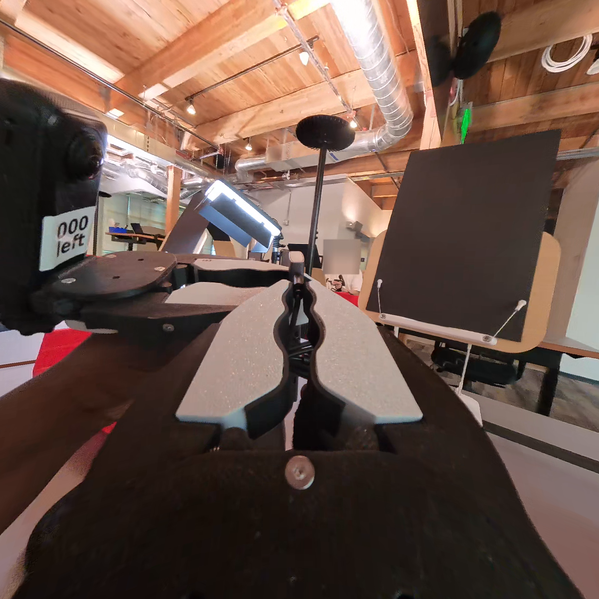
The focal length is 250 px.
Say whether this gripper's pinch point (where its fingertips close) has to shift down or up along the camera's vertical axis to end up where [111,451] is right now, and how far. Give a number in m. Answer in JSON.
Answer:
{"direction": "down", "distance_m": 0.042}

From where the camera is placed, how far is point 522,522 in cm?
4.7

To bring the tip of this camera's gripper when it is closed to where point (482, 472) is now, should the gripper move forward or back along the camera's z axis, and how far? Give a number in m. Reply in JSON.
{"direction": "back", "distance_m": 0.091}

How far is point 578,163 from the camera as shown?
157.22 inches

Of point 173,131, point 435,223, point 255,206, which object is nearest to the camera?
point 435,223

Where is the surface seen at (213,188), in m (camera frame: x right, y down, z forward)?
(-0.278, -0.362, 0.817)

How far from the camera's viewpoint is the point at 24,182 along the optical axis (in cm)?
10.3

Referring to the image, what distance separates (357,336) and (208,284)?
100 millimetres

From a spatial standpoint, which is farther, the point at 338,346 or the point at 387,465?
the point at 338,346

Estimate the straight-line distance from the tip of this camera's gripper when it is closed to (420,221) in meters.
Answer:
0.55

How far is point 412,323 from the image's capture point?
1.743 ft

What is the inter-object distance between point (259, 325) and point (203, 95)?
513.0cm

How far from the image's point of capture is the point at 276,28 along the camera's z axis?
224.3 cm

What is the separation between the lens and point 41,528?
187 mm

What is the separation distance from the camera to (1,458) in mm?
120

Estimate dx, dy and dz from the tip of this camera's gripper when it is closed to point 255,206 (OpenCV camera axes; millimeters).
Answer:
(-154, -314, 727)

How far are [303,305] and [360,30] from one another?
2492 millimetres

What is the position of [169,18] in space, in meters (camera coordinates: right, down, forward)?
(-1.397, -3.017, 2.696)

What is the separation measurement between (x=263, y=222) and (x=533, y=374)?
4256 mm

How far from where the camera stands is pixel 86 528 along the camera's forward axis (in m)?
0.04

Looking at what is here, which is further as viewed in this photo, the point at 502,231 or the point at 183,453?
the point at 502,231

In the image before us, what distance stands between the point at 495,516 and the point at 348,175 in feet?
18.01

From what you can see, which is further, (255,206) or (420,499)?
(255,206)

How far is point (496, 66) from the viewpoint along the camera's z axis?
2772 millimetres

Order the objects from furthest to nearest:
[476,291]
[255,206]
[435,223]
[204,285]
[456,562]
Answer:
[255,206] → [435,223] → [476,291] → [204,285] → [456,562]

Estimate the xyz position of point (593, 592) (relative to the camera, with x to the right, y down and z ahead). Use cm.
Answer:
(24.8, 24.7, 21.2)
